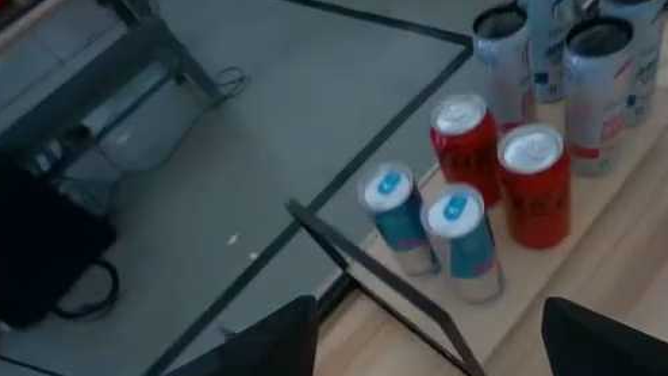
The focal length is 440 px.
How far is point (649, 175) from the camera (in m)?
0.520
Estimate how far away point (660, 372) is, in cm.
6.9
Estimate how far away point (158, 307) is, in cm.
185.8
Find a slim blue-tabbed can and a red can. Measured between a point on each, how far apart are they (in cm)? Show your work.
Slim blue-tabbed can: at (390, 195), depth ~ 38.7 cm
Red can: at (530, 153), depth ~ 37.6 cm
Difference across the image ~ 12.6 cm
Depth difference = 38.7 - 37.6 = 1.1 cm
Total distance = sqrt(difference across the image**2 + depth difference**2) = sqrt(12.6**2 + 1.1**2) = 12.6 cm
